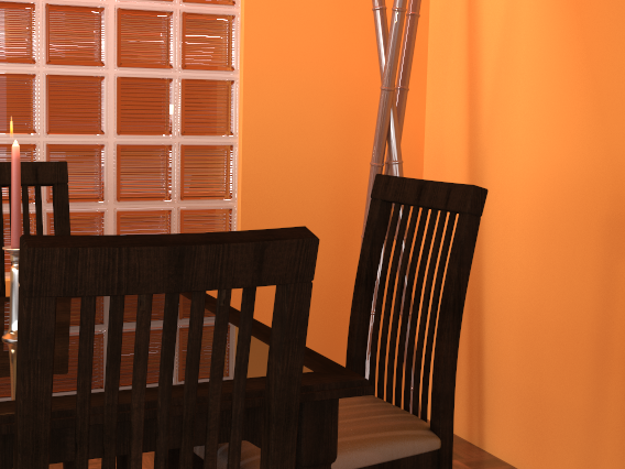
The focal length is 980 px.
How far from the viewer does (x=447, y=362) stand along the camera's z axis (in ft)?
5.22

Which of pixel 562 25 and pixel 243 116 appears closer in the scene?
pixel 562 25

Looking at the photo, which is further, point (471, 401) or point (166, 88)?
point (471, 401)

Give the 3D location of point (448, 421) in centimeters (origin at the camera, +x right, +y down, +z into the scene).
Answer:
(22, 30, 160)

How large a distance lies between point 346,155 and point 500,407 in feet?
2.69

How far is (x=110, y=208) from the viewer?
256cm

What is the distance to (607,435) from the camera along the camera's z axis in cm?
227

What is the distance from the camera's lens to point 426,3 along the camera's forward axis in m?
2.87

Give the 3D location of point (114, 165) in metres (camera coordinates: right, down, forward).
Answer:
(-0.52, -0.18, 2.54)

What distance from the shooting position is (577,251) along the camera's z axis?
2346 mm

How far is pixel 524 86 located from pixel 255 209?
31.1 inches

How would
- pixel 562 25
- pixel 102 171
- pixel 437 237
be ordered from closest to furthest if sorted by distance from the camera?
pixel 437 237, pixel 562 25, pixel 102 171

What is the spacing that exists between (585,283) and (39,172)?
1273mm

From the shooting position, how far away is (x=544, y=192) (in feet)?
8.02

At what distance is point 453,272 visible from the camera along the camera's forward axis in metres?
1.59

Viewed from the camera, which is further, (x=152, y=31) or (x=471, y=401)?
(x=471, y=401)

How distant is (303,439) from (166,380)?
375 millimetres

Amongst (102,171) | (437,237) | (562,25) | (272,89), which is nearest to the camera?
(437,237)

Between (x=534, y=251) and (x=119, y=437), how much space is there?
1558 millimetres

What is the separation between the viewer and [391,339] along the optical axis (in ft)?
5.70

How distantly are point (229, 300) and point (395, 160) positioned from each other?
1669mm

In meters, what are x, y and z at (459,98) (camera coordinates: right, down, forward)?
(0.41, -0.38, 2.76)

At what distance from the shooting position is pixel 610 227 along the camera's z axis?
2245 millimetres
